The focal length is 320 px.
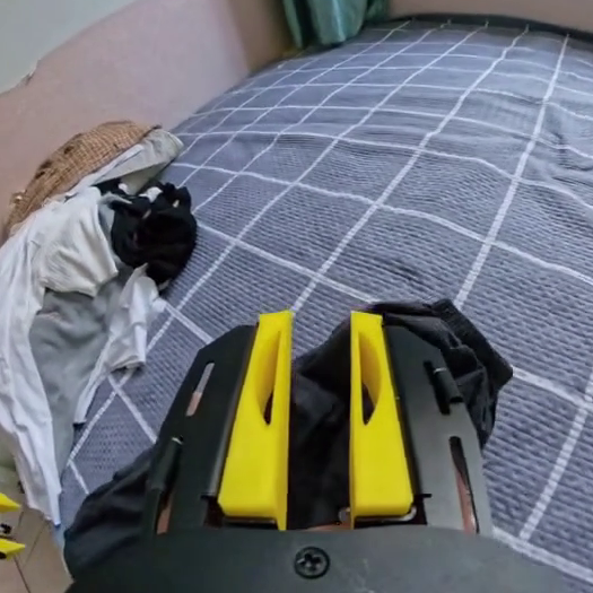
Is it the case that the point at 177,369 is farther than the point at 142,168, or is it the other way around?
the point at 142,168

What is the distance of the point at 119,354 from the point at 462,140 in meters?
0.77

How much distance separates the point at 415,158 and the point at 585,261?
0.36 m

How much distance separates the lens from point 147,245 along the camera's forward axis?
57.2 cm

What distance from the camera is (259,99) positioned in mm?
1063

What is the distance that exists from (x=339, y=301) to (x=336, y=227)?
144 mm

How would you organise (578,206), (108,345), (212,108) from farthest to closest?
(212,108), (108,345), (578,206)

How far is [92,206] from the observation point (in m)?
0.58

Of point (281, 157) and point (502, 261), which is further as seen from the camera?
point (281, 157)

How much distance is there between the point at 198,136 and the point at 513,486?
1.28 m

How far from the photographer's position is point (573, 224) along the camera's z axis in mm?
366

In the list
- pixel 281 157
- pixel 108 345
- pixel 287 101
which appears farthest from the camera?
pixel 287 101

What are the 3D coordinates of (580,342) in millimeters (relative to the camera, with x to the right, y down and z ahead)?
(341, 51, 280)

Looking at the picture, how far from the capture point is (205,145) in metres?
0.97

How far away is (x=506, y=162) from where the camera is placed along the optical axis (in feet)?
1.56

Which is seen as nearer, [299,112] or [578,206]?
[578,206]

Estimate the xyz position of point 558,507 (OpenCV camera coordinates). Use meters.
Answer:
(0.262, 0.213, 0.201)

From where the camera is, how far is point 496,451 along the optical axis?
0.26m

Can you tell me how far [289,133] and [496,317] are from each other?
2.264 feet

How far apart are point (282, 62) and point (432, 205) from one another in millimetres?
1370

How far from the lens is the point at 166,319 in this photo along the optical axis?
21.34 inches

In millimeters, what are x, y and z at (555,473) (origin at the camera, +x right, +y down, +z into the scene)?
(266, 183, 222)

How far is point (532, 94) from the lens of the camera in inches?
22.28
